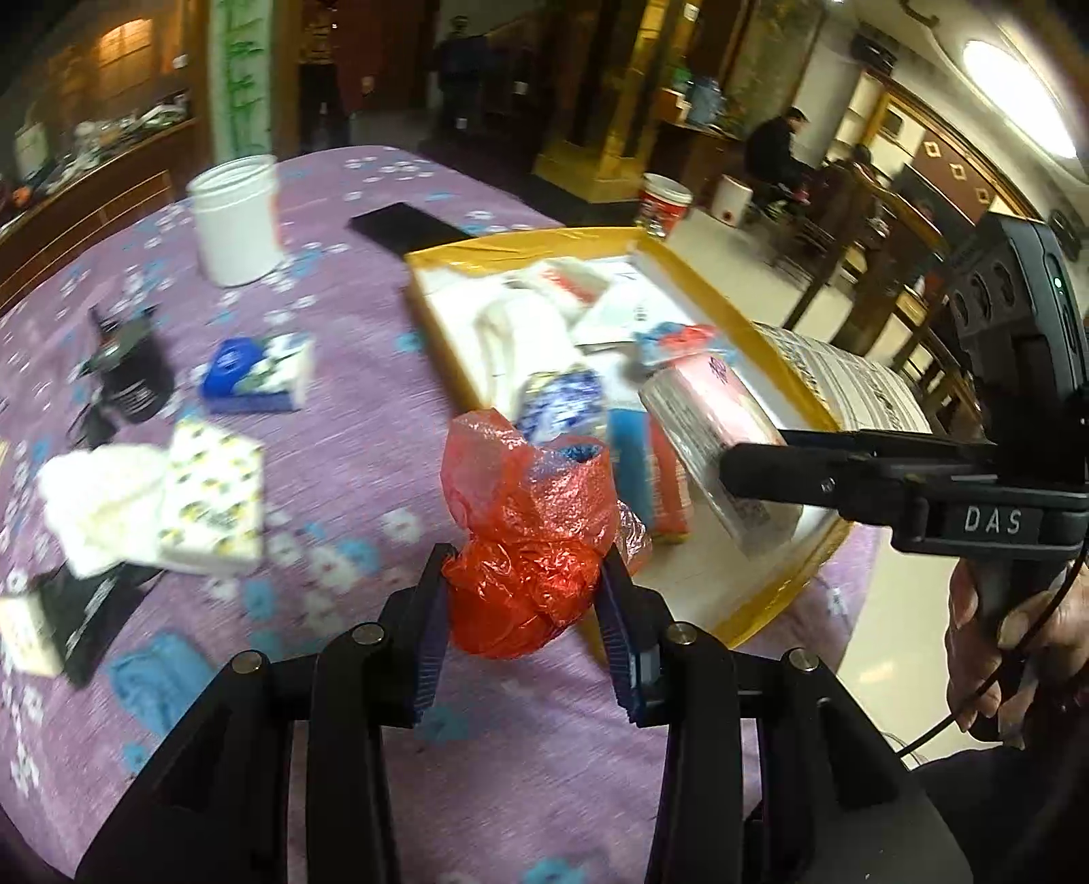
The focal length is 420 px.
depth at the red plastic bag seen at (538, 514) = 9.6 centimeters
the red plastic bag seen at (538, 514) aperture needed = 3.9 centimeters
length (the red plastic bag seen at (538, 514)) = 5.5 centimeters
